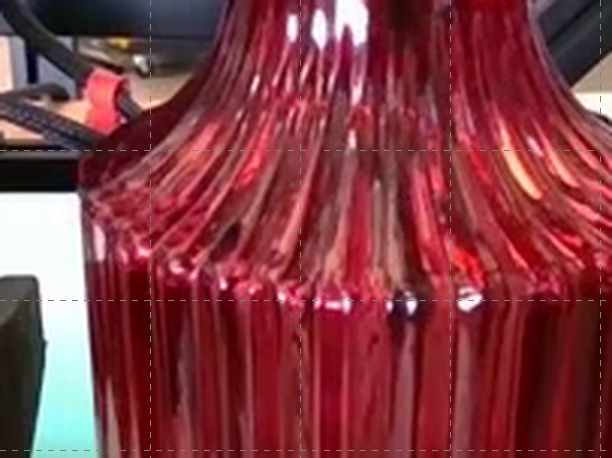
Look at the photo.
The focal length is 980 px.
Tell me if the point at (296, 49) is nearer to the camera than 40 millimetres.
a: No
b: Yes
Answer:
a
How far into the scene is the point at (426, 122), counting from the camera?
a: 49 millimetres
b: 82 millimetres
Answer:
b
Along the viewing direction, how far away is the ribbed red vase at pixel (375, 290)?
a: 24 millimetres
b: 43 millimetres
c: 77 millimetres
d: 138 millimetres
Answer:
c
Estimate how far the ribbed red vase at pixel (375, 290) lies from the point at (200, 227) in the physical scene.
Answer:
16 millimetres.
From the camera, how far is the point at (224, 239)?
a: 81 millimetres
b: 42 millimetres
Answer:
a
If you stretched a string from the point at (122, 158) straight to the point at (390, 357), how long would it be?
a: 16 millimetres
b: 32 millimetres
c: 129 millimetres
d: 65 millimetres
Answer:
b
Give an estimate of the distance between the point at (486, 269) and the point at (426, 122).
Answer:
13 millimetres.
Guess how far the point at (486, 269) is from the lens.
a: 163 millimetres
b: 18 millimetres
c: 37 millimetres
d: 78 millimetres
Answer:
d
